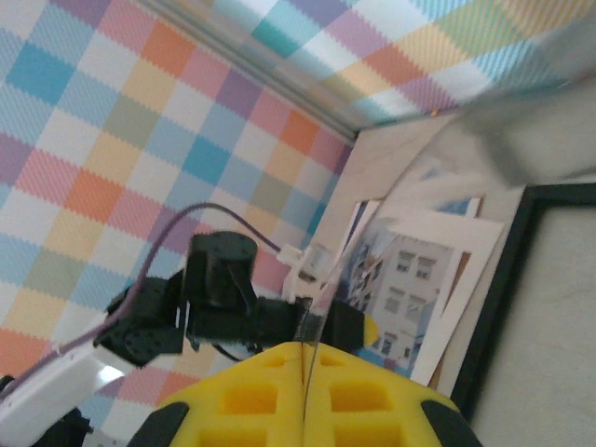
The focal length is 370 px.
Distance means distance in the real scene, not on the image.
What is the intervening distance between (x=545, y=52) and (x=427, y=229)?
0.918 feet

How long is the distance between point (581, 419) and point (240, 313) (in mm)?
331

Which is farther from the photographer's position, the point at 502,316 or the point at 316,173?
the point at 316,173

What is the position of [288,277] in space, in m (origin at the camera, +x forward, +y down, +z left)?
(0.442, 0.064, 0.007)

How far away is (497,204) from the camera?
49.1cm

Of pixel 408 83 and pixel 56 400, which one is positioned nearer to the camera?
pixel 56 400

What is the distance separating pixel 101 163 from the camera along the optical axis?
74.7 cm

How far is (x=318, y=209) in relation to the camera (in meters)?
0.972

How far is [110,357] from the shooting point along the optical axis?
0.366m

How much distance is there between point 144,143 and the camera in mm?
779

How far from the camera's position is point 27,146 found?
0.693 metres

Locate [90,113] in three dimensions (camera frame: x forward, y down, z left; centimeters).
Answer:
(73.2, -22.5, 40.9)

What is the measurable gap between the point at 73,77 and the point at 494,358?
0.851 metres

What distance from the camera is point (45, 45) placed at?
69.0 cm

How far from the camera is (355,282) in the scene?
2.217 feet

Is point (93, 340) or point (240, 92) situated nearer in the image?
point (93, 340)

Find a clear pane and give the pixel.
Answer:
(309, 321)

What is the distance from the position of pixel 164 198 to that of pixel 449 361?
2.094ft
